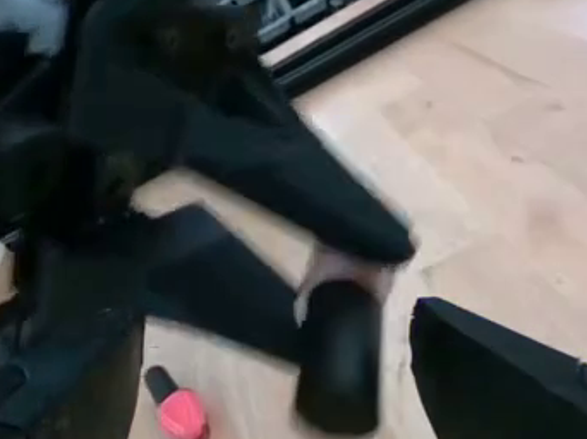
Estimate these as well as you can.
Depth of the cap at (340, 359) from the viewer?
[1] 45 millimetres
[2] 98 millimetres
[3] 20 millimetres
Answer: [2] 98 millimetres
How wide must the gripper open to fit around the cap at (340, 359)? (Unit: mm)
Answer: 15 millimetres
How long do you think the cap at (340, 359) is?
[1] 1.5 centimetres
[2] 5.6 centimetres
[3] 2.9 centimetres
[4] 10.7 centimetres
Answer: [3] 2.9 centimetres
